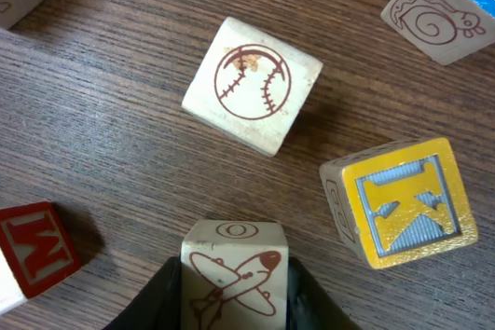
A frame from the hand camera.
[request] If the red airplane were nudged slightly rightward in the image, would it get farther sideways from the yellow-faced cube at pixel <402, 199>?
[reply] No.
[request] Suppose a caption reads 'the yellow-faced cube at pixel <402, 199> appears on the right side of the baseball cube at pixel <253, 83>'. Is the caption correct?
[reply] Yes.
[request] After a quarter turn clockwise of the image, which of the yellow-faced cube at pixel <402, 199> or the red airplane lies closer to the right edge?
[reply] The yellow-faced cube.
